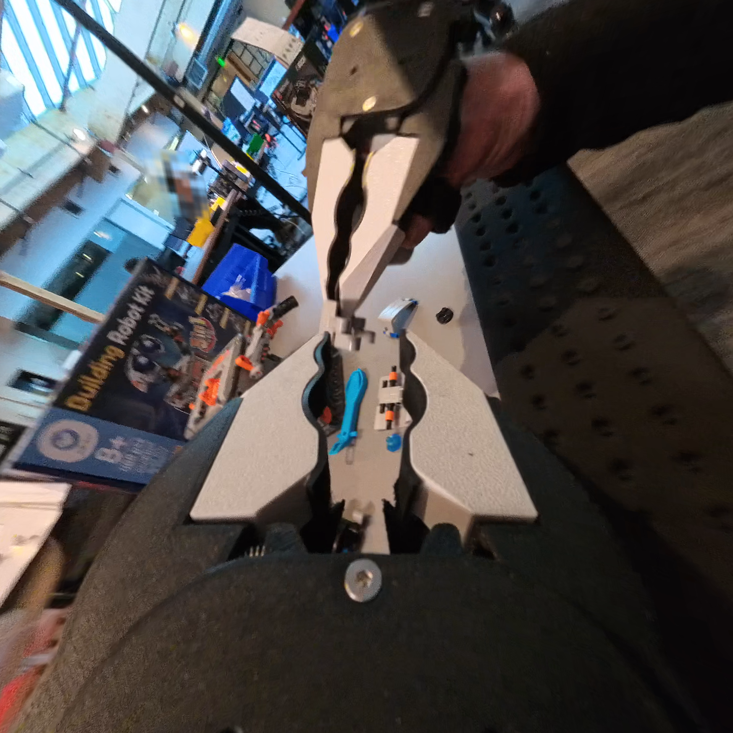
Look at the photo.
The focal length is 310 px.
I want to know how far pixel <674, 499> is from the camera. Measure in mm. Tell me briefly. About 129 mm from the camera.
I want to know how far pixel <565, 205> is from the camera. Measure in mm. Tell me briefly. About 228 mm from the camera.
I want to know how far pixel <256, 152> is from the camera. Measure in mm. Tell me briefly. About 3351 mm from the camera.
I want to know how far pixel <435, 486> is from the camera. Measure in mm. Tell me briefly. About 67 mm from the camera.
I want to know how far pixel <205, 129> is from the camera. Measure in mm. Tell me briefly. About 1233 mm from the camera.
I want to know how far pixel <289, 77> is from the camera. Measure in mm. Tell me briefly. About 1386 mm from the camera.
